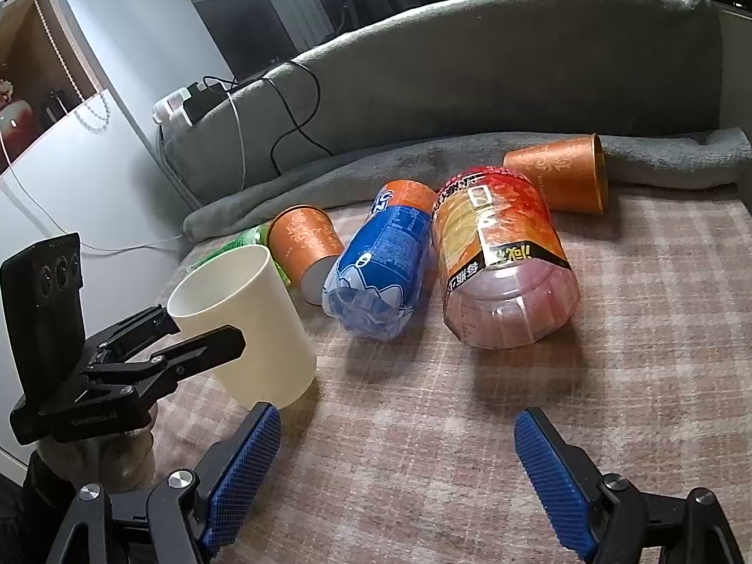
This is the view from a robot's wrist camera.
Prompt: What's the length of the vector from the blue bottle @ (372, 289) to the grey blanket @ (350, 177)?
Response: About 9.1 inches apart.

